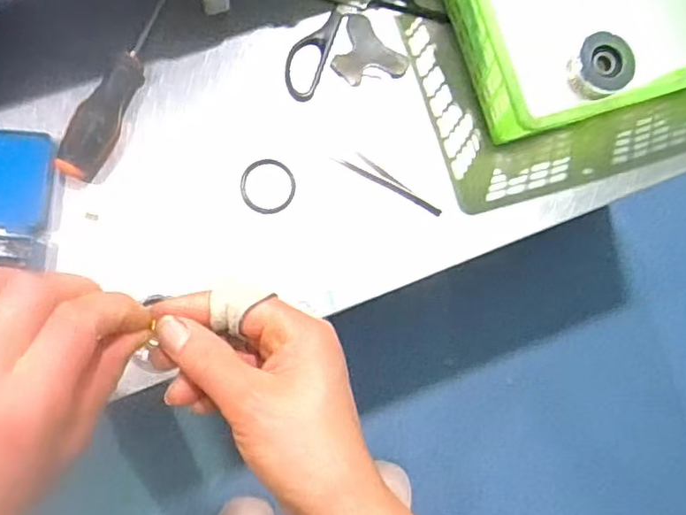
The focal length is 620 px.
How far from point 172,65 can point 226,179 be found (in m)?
0.102

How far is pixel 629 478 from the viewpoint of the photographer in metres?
1.254

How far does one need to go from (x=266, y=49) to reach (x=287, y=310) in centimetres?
28.1

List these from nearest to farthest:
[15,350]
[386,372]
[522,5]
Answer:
1. [15,350]
2. [522,5]
3. [386,372]

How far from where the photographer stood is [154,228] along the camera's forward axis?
0.467 metres

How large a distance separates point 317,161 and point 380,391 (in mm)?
777

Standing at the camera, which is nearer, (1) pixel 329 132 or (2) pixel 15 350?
(2) pixel 15 350

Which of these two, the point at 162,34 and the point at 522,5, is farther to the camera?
the point at 522,5

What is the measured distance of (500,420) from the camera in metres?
1.201

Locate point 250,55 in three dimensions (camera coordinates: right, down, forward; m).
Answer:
(-0.073, -0.160, 0.494)

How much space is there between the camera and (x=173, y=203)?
1.545ft

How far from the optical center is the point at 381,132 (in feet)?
1.618

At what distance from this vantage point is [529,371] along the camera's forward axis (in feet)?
3.943

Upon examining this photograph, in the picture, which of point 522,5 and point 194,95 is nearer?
point 194,95

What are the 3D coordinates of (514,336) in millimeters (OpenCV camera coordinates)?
(333, 154, 1210)

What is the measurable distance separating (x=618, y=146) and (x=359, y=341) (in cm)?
74.5

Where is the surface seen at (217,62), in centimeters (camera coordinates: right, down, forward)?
(-9.9, -15.4, 49.2)

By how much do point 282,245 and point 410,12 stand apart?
22.0 centimetres

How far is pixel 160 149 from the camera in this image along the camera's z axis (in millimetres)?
478

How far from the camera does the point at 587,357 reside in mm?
1250

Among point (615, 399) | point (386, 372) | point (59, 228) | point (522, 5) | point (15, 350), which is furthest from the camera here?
point (615, 399)

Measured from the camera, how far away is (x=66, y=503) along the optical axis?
1.101 meters

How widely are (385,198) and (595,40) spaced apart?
0.665ft
